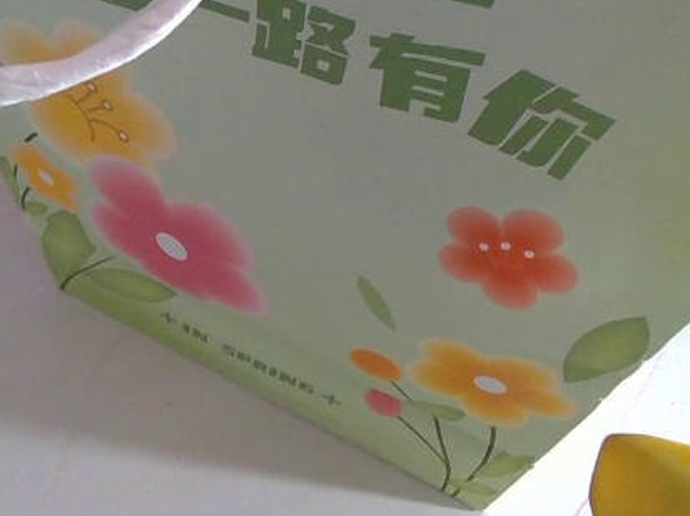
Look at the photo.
How distant is the flowered bag located at x=440, y=154 from the gripper fingertips?
Answer: 64 millimetres
In the robot's wrist image, does the tool tip move up or down to aim at the white handle located at x=94, y=60?
Answer: Up
What is the lateral distance, with direction, from the gripper tips to the white handle located at x=94, y=60?
Answer: Left 30 millimetres
Along the line the hand is pointing, how far ahead of the fingertips does the white handle located at x=94, y=60 lie?
Answer: 39 millimetres
